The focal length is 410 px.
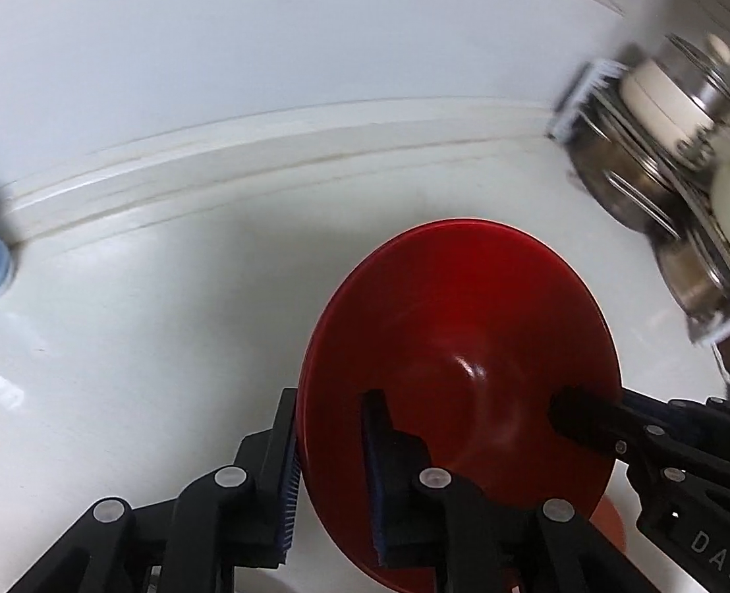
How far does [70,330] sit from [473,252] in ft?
0.955

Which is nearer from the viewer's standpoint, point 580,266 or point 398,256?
point 398,256

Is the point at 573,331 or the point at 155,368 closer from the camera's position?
the point at 573,331

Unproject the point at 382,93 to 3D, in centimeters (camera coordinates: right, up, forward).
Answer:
(2.0, 20.3, 37.1)

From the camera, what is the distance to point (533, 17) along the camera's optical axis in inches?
13.49

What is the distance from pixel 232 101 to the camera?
0.300 metres

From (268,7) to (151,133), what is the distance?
140 mm

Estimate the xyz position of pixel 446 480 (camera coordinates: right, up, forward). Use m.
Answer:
(0.017, -0.038, 0.077)

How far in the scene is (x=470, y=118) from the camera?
44.7 centimetres

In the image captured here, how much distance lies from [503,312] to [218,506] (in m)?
0.129

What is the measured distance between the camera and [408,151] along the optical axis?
1.446ft

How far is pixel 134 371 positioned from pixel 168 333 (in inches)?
1.53

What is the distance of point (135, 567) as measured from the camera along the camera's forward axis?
2.29 inches

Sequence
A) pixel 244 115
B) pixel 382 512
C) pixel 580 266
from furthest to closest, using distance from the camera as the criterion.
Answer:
pixel 580 266 → pixel 244 115 → pixel 382 512

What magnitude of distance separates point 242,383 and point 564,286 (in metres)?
0.219

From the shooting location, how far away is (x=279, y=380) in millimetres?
282

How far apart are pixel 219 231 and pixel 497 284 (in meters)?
0.255

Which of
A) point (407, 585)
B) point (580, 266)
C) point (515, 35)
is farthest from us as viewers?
point (580, 266)

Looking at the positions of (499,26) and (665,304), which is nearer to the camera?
(499,26)

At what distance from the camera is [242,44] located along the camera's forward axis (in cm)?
25.6

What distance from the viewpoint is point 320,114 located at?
1.168 ft

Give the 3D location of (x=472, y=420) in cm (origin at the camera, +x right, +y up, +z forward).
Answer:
(4.7, -5.3, 16.5)

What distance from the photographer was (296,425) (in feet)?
0.333
